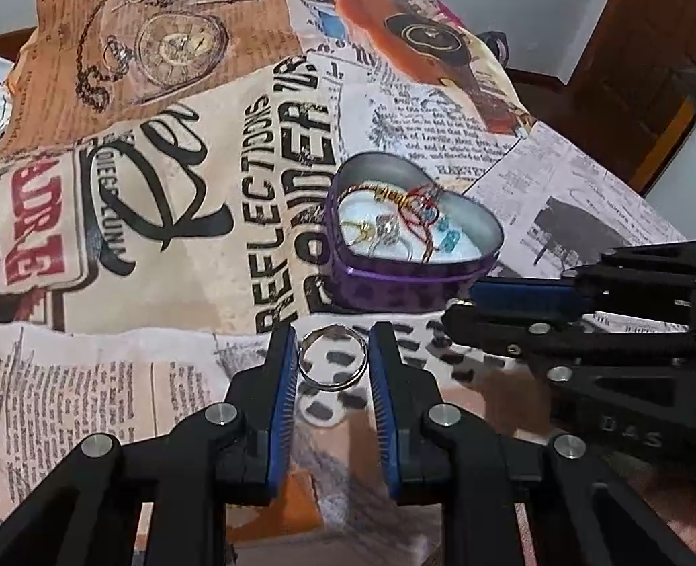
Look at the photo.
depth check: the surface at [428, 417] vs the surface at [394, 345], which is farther Farther: the surface at [394, 345]
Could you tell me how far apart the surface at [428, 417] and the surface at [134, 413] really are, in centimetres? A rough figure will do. I'd say 13 centimeters.
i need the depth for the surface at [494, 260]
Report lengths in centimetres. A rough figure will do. The surface at [494, 260] sits about 21 centimeters away.
